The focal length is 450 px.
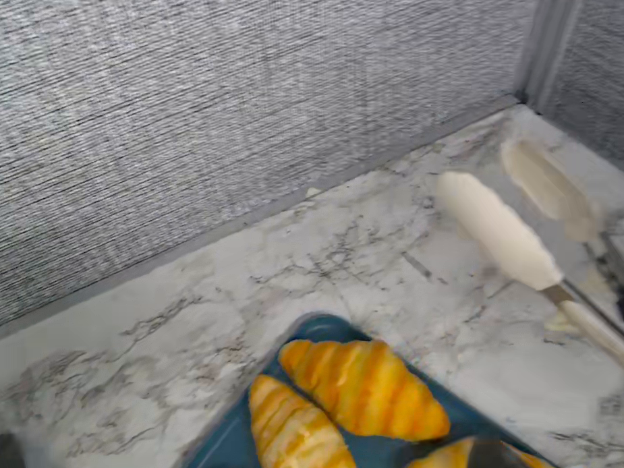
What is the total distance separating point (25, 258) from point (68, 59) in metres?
0.240

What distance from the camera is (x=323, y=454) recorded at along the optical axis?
1.232 feet

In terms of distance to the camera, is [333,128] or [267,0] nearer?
[267,0]

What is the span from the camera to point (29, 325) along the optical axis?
0.497 metres

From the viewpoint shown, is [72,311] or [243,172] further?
[243,172]

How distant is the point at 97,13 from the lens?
0.373m

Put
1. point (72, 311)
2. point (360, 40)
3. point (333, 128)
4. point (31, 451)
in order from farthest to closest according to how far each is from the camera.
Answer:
point (333, 128)
point (360, 40)
point (72, 311)
point (31, 451)

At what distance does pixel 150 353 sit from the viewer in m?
0.478

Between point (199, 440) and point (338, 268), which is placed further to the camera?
point (338, 268)

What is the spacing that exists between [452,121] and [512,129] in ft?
0.252

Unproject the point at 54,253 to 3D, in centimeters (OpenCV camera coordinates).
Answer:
(-31.3, 2.3, 50.6)

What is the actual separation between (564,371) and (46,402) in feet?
1.662

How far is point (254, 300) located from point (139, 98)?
24.4cm

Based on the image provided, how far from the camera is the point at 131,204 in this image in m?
0.523

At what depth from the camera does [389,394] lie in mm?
405

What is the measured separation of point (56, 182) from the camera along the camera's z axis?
45.6 cm

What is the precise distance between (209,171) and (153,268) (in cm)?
13.3

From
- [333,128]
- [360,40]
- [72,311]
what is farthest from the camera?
[333,128]

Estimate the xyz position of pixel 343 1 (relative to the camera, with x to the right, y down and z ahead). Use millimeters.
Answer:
(33, -245, 501)

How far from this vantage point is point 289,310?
0.507 metres

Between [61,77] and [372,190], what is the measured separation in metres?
0.393

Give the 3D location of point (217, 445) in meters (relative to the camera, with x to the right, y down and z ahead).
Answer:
(-0.089, 0.180, 0.419)

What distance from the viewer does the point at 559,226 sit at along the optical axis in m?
0.398
